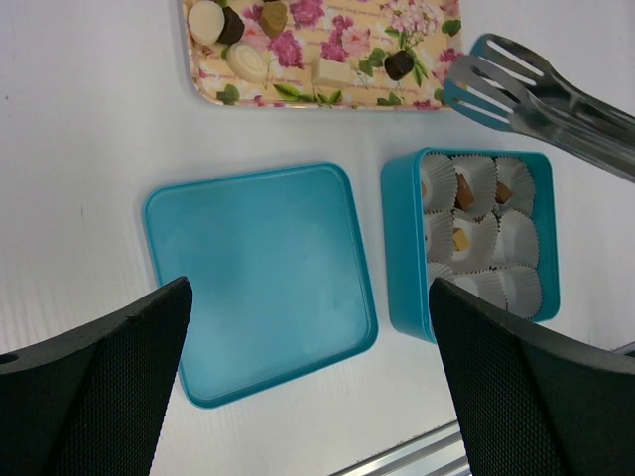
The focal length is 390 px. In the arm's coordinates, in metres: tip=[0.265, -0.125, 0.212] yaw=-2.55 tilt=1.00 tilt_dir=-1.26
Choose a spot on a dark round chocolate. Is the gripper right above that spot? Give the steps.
Dark round chocolate: at (400, 63)
Where the gripper would land: (219, 276)
Offset right in the picture ≈ 0.172 m
Offset up in the picture ≈ 0.212 m
Picture right, in the arm's axes = (cos(yaw), sin(yaw)) = (cos(-2.55), sin(-2.55)) = (-0.830, -0.558)
Picture up, in the arm's axes = (-sin(yaw), cos(yaw)) = (0.558, -0.830)
Move = offset right × picture right + offset up × picture up = 0.172 × (-0.830, -0.558) + 0.212 × (0.558, -0.830) = (-0.024, -0.272) m
Goal = tip + move = (0.265, -0.125) + (-0.024, -0.272) = (0.241, -0.397) m
Length of the move = √((-0.024)² + (-0.272)²) = 0.273 m
Lined up (within 0.02 m)? 0.273 ≥ 0.02, so no
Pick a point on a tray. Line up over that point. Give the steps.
Tray: at (265, 243)
Where the gripper would land: (219, 276)
Offset right in the picture ≈ 0.040 m
Offset up in the picture ≈ 0.029 m
Picture right, in the arm's axes = (cos(yaw), sin(yaw)) = (cos(-2.55), sin(-2.55)) = (-0.830, -0.558)
Picture up, in the arm's axes = (-sin(yaw), cos(yaw)) = (0.558, -0.830)
Move = offset right × picture right + offset up × picture up = 0.040 × (-0.830, -0.558) + 0.029 × (0.558, -0.830) = (-0.017, -0.046) m
Goal = tip + move = (0.265, -0.125) + (-0.017, -0.046) = (0.248, -0.171) m
Length of the move = √((-0.017)² + (-0.046)²) = 0.049 m
Lined up before moving (within 0.02 m)? 0.049 ≥ 0.02, so no
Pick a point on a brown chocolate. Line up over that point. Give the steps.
Brown chocolate: at (466, 198)
Where the gripper would land: (219, 276)
Offset right in the picture ≈ 0.261 m
Offset up in the picture ≈ 0.081 m
Picture right, in the arm's axes = (cos(yaw), sin(yaw)) = (cos(-2.55), sin(-2.55)) = (-0.830, -0.558)
Picture up, in the arm's axes = (-sin(yaw), cos(yaw)) = (0.558, -0.830)
Move = offset right × picture right + offset up × picture up = 0.261 × (-0.830, -0.558) + 0.081 × (0.558, -0.830) = (-0.171, -0.213) m
Goal = tip + move = (0.265, -0.125) + (-0.171, -0.213) = (0.094, -0.338) m
Length of the move = √((-0.171)² + (-0.213)²) = 0.273 m
Lined up before moving (within 0.02 m)? 0.273 ≥ 0.02, so no
